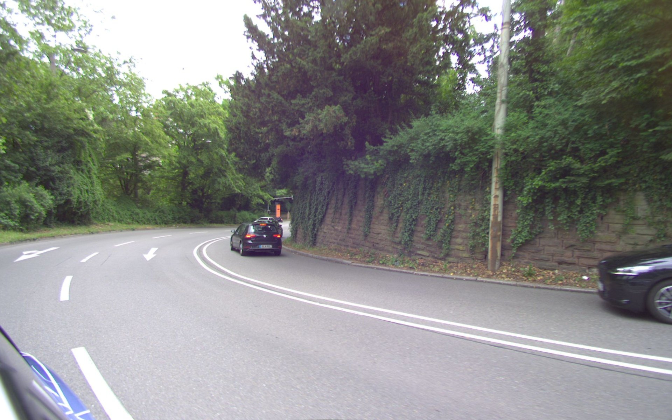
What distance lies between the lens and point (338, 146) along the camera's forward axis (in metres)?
13.8

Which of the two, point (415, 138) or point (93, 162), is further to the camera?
point (93, 162)

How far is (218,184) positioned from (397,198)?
96.9ft

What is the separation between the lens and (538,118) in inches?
372

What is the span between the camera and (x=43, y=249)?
14569 millimetres

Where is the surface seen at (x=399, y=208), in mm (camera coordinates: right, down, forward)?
(2299, -11, 11670)

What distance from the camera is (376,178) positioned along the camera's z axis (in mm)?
12689

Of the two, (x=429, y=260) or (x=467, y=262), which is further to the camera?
(x=429, y=260)

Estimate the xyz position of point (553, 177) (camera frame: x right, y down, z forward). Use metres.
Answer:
(5.12, -0.71, 8.02)

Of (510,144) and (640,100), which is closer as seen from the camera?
(640,100)

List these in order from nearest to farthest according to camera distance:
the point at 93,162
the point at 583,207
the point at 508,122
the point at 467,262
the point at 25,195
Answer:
the point at 583,207, the point at 508,122, the point at 467,262, the point at 25,195, the point at 93,162

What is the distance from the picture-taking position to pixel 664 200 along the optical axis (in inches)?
286

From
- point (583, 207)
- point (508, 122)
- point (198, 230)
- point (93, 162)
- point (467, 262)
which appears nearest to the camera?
point (583, 207)

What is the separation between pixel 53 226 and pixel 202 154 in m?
20.6

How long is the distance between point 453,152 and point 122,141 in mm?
29896

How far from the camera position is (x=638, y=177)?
24.4 feet

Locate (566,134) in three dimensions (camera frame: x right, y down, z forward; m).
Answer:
(5.12, -1.57, 7.59)

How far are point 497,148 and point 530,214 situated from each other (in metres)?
1.76

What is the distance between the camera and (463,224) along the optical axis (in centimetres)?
1007

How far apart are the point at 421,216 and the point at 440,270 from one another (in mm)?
1855

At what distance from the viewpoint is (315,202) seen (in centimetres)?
1644

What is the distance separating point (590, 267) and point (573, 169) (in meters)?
2.22

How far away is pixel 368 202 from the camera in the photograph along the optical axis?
42.1 ft
